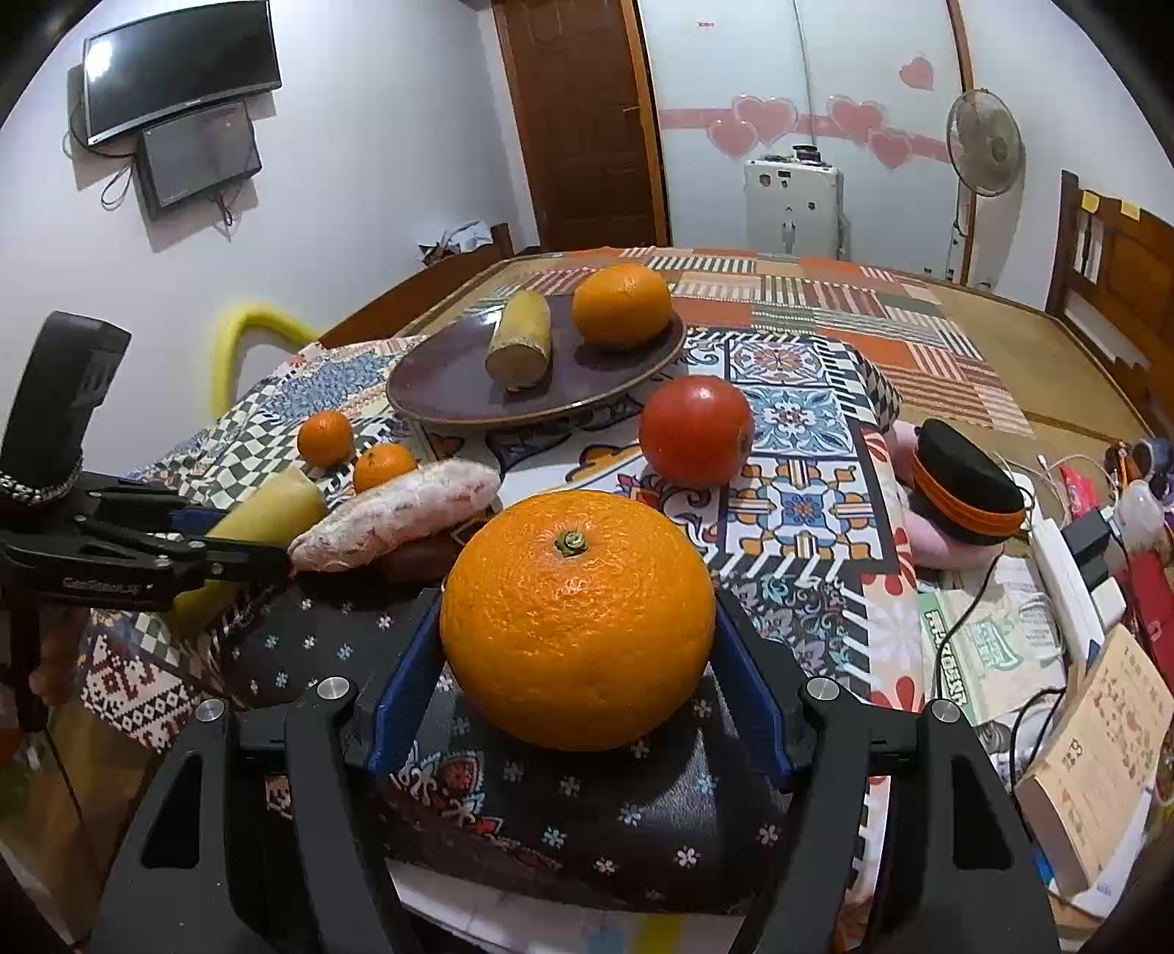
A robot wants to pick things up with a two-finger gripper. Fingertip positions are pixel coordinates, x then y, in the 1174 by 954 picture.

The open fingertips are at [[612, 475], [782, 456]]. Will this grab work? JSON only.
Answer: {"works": true}

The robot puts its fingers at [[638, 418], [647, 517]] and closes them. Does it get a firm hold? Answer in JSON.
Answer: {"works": false, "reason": "slips"}

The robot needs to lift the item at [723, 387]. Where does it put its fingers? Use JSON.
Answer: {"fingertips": [[616, 434], [783, 459]]}

